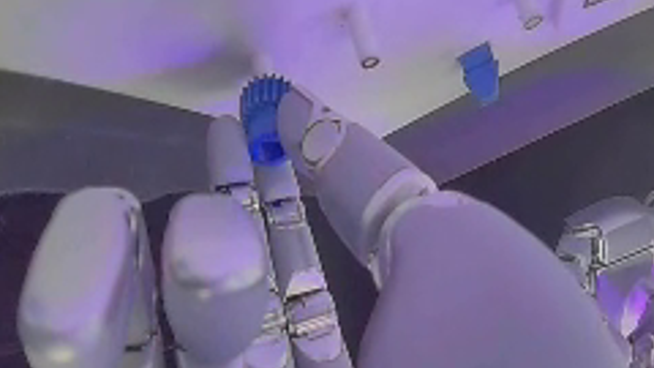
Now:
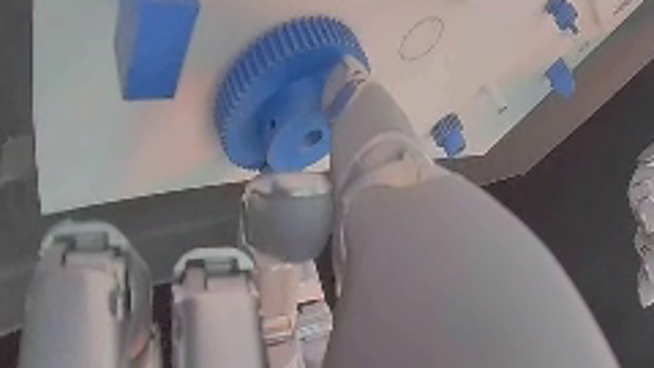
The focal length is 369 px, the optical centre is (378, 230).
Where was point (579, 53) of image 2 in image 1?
[513, 50]
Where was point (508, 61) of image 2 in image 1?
out of view
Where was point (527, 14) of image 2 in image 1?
out of view
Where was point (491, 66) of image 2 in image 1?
out of view
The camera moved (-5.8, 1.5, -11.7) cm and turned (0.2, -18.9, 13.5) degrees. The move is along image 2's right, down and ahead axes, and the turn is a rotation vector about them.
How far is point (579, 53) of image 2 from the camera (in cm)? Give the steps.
Match in image 1: (513, 50)
Lens distortion: too large to triangulate
Depth by eye ≈ 29.9 cm
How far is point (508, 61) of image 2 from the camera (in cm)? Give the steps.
Match in image 1: out of view, so can't triangulate
Depth by eye ≈ 23.6 cm
